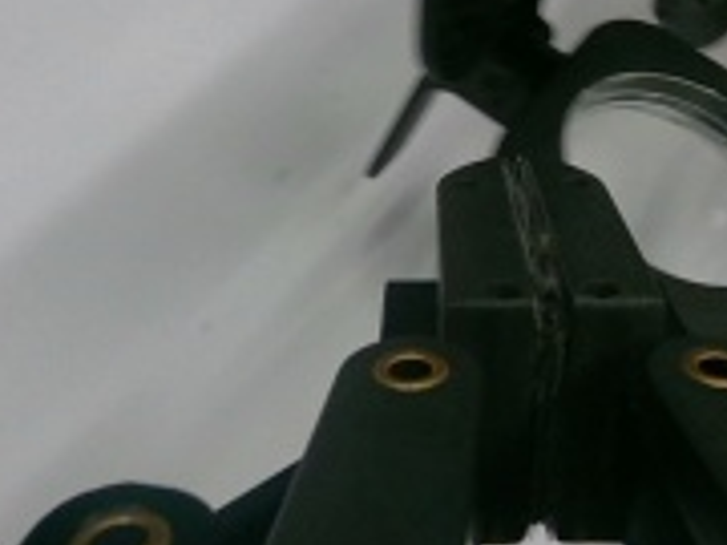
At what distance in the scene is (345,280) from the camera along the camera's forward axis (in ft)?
0.830

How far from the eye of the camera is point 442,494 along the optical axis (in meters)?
0.061

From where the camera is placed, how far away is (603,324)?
0.081m

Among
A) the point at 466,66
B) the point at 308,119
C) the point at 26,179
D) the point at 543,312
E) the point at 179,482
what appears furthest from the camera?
the point at 308,119

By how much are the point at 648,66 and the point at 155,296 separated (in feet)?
0.455

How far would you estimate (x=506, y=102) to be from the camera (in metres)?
0.192

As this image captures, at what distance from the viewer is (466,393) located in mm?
72

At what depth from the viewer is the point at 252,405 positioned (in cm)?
23.0

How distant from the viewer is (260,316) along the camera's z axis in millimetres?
242

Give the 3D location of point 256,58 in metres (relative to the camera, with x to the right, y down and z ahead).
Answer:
(-0.034, -0.070, 0.287)

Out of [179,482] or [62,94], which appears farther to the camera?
[62,94]

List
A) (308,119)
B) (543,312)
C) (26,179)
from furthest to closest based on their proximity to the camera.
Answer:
(308,119) → (26,179) → (543,312)

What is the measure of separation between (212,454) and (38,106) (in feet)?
0.379

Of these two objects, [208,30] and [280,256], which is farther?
[208,30]

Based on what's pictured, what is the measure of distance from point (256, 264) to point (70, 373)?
0.184ft

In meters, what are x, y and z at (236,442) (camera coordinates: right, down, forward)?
(-0.031, 0.042, 0.224)

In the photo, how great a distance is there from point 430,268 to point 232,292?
5.8 cm

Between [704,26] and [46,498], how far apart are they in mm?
204

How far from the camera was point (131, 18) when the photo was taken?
0.285 metres

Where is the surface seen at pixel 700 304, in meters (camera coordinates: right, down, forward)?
(0.068, 0.007, 0.171)

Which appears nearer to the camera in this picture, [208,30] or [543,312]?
[543,312]

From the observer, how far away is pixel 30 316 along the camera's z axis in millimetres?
230
